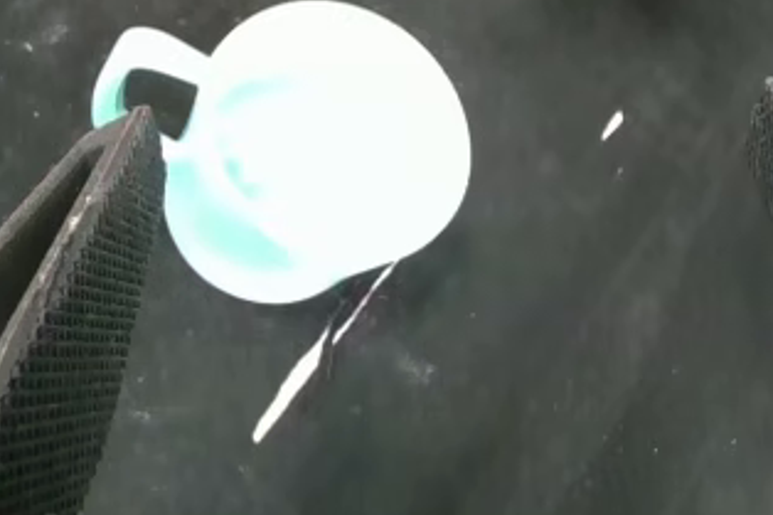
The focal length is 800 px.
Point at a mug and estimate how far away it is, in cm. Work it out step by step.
Location: (321, 154)
Edge pixels: (239, 27), (349, 278)
Size in pixels = √((349 - 239)² + (278 - 27)²) = 274 px
Actual size ≈ 7.4 cm
Depth = focal length · actual size / size in pixels = 800 · 7.4 / 274 = 21.6 cm
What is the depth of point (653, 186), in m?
0.39
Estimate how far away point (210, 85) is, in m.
0.21
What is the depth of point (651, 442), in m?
0.34
